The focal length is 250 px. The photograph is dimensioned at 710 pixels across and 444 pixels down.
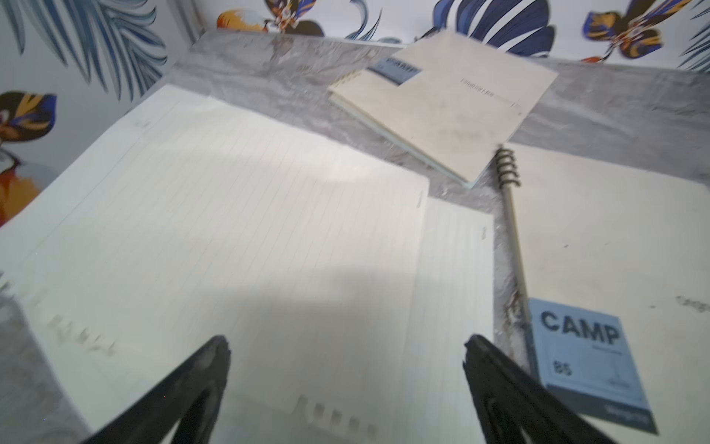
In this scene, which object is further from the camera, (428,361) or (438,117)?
(438,117)

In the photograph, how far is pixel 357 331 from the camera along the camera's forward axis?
0.151m

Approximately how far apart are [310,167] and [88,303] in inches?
6.72

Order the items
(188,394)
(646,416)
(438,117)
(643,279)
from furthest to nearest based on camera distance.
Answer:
(438,117)
(643,279)
(646,416)
(188,394)

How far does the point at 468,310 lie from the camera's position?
0.160 metres

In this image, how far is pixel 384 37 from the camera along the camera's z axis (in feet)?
1.375

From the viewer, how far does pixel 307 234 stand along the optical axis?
0.184 metres

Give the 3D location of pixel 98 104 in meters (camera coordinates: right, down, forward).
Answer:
(-0.286, -0.113, 0.281)

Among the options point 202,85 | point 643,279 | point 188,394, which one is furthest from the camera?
point 202,85

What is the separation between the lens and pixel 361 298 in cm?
16.1

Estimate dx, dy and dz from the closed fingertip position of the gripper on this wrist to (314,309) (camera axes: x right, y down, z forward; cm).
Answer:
(-2.3, 0.8, 6.1)

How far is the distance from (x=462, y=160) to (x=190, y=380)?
242mm

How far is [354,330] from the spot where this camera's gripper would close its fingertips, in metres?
0.058

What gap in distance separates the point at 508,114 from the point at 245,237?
299 millimetres

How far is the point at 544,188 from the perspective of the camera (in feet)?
0.720

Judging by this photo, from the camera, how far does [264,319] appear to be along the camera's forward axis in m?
0.152

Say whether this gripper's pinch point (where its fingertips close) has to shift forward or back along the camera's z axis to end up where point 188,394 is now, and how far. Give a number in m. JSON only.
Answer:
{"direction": "back", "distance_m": 0.027}

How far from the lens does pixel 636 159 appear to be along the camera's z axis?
0.818 feet

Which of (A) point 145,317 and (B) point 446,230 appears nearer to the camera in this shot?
(A) point 145,317

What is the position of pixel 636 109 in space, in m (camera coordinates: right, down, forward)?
(0.348, -0.114, 0.300)

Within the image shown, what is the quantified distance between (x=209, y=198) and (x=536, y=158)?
29.9 centimetres

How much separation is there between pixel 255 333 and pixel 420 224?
0.134 m

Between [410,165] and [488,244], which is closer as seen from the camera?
[488,244]

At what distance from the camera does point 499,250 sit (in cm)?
18.4

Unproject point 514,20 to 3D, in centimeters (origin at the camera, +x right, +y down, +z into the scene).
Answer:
(25.3, -27.4, 38.2)

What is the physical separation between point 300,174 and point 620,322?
9.57 inches

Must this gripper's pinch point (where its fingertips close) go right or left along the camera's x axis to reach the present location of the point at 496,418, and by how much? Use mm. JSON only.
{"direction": "right", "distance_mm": 49}
